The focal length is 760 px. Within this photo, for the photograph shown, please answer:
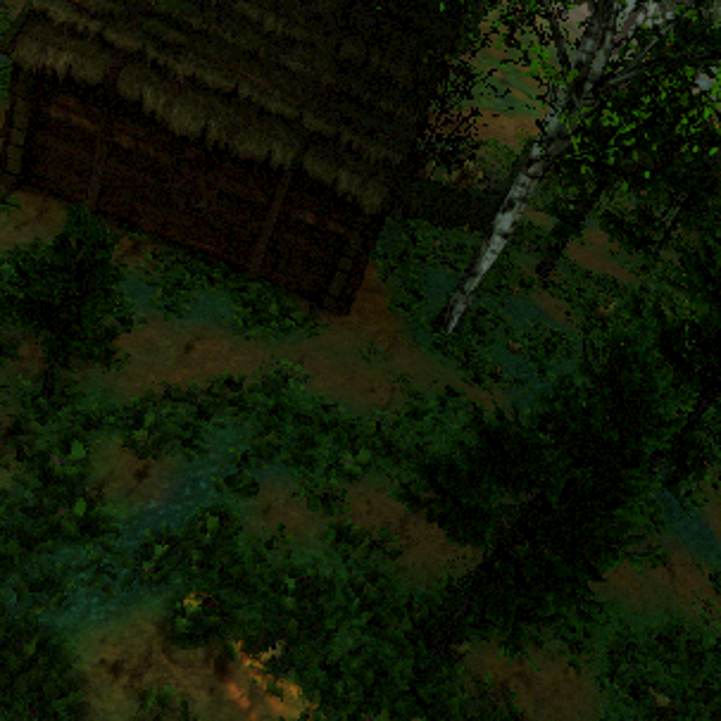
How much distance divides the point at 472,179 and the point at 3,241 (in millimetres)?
16245

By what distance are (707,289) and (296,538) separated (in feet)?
27.0

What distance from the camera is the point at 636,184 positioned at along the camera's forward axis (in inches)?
880

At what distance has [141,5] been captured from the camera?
52.2ft

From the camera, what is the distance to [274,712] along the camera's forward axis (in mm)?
10302

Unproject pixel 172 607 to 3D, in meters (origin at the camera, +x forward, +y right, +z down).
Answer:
(11.19, -2.63, 3.46)

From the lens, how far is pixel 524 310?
72.0 feet

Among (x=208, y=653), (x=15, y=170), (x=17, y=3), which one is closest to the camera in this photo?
(x=208, y=653)

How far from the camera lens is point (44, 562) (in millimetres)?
11028

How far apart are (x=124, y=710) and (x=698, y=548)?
1244cm

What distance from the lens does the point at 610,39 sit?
14.0 metres

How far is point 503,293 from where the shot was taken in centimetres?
2214

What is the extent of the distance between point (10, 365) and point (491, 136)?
1077 inches

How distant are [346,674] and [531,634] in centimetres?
357

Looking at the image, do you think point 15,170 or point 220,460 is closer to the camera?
point 220,460

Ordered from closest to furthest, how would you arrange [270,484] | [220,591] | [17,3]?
[220,591]
[270,484]
[17,3]

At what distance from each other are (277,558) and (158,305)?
6425 millimetres

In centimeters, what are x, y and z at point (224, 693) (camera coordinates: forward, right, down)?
(1028, -173, 428)

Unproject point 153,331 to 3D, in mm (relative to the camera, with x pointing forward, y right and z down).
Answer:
(15500, -4106, -637)

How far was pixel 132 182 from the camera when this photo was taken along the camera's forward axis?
17.3 metres

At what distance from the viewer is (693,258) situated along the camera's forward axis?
12458mm

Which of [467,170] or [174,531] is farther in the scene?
[467,170]

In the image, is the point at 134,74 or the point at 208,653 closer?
the point at 208,653
